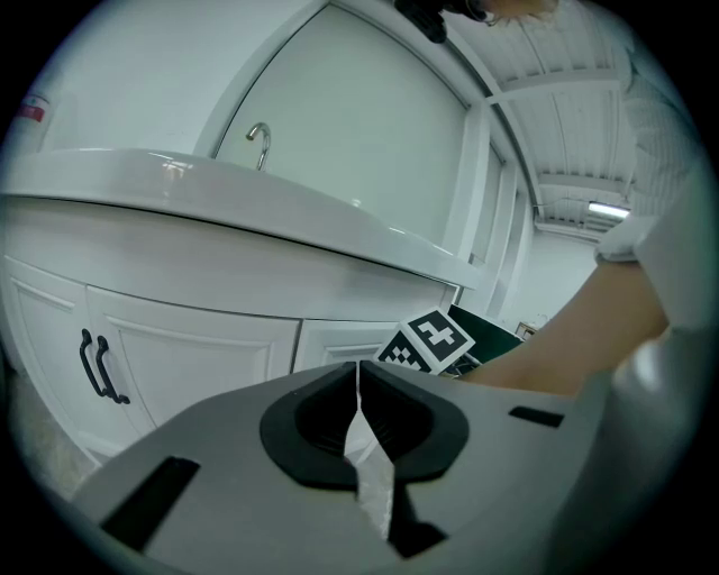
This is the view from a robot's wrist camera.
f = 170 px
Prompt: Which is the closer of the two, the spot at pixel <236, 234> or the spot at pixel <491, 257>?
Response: spot at pixel <236, 234>

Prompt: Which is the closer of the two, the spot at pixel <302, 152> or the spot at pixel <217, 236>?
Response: spot at pixel <217, 236>

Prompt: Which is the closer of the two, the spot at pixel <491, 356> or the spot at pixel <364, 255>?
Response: spot at pixel <364, 255>

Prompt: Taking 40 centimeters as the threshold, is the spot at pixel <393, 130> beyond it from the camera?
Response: yes

